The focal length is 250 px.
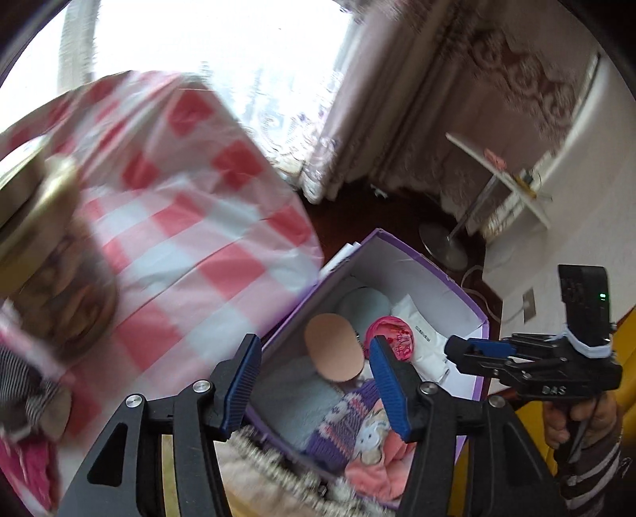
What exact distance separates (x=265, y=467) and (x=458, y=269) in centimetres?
153.6

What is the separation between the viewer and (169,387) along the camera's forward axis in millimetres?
168

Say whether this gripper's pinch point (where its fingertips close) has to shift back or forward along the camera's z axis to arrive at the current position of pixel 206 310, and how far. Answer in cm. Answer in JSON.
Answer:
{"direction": "forward", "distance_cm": 9.0}

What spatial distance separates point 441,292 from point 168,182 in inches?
17.50

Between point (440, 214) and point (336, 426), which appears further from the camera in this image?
point (440, 214)

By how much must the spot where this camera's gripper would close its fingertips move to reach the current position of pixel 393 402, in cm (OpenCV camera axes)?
(2.8, 1.0, -5.8)

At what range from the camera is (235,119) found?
0.267 metres

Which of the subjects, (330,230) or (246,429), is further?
(330,230)

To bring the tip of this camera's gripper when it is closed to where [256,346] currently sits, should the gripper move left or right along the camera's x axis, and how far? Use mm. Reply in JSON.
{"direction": "left", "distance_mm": 25}

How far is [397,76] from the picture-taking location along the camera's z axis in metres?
0.832

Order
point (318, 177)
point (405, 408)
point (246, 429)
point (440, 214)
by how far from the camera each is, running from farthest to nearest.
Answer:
point (440, 214) → point (318, 177) → point (246, 429) → point (405, 408)

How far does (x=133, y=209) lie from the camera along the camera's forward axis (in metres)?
0.255

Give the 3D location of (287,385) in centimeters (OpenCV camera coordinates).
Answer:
(-3.2, 13.7, 27.6)

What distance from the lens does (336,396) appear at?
0.286 meters

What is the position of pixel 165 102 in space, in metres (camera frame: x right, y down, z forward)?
(-0.203, -0.233, 0.227)

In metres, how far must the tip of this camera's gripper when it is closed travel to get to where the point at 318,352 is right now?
0.194

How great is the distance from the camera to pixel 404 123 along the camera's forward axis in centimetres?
122.6

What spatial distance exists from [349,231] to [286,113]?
683mm

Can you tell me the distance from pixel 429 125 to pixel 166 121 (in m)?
1.506

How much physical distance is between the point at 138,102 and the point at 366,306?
19.54 inches

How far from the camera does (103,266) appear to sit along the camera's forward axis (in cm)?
18.0

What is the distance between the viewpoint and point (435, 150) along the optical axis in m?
1.327

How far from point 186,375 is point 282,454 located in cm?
10.6

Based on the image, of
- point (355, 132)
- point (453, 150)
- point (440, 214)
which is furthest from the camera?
point (440, 214)

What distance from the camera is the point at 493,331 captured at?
113.2 centimetres

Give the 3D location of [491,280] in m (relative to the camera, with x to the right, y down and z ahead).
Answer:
(1.138, 0.048, 1.262)

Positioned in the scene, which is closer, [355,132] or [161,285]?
[161,285]
